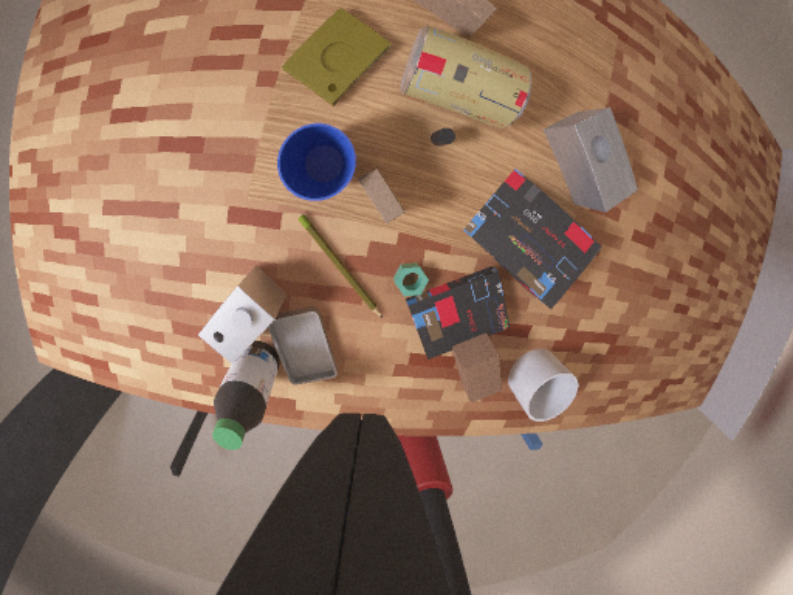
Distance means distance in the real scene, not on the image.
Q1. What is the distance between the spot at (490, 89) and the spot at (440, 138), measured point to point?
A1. approximately 0.069 metres

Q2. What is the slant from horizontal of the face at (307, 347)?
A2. approximately 0°

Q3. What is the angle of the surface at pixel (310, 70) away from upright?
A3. approximately 90°

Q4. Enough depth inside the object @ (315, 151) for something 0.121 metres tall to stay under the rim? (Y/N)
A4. N

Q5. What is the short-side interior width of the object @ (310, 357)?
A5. approximately 0.056 metres

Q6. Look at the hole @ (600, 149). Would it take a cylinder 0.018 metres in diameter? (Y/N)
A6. Y

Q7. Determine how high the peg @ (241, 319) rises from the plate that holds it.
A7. approximately 0.007 metres

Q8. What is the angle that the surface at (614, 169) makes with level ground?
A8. approximately 0°

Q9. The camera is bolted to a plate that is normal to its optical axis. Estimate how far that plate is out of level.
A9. approximately 23°

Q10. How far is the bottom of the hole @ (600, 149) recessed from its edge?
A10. approximately 0.014 metres

